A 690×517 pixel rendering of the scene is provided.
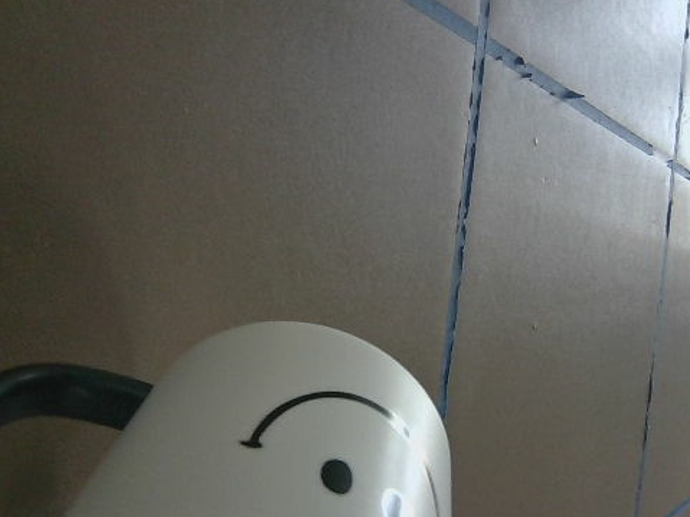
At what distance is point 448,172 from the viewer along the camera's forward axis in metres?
0.359

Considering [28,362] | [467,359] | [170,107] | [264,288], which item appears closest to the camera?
[28,362]

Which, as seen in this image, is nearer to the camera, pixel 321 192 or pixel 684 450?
pixel 321 192

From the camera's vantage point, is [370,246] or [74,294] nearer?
[74,294]

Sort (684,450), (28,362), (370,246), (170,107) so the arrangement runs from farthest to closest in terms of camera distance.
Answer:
(684,450)
(370,246)
(170,107)
(28,362)

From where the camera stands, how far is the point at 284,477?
0.112m

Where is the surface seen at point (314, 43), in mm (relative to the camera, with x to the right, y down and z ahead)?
(-12, -88, 281)

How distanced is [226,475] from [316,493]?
15mm

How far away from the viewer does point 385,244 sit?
12.78 inches

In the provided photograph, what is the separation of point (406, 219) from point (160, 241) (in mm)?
139

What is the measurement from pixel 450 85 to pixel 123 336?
0.707 ft

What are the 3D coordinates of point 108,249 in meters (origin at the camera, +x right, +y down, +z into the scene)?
(-0.076, -0.003, 0.221)

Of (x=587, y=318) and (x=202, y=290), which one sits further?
(x=587, y=318)

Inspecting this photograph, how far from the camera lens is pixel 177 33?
0.234m

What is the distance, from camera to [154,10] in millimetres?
228

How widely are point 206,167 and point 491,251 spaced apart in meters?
0.209

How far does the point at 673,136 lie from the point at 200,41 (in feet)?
1.783

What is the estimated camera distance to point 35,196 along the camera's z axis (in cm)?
20.3

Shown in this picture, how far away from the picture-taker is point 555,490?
49.7 cm

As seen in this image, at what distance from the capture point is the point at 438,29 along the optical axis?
1.124 feet

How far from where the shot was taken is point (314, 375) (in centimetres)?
14.3

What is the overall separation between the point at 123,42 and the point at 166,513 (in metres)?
0.165

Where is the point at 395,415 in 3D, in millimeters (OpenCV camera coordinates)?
(11, 34, 143)
